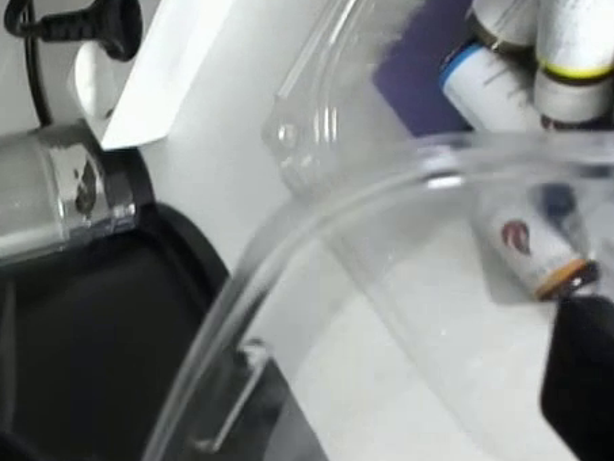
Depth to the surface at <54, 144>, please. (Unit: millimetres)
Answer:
It's 536 millimetres away.
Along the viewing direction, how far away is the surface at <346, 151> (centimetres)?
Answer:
Somewhere near 42.7 centimetres.
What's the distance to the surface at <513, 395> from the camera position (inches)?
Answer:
It's 14.8 inches away.
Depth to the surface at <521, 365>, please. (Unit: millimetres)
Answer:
370 millimetres from the camera.
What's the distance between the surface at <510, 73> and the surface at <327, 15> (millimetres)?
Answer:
Around 108 millimetres, point to point.
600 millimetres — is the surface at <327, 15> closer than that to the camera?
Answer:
Yes.
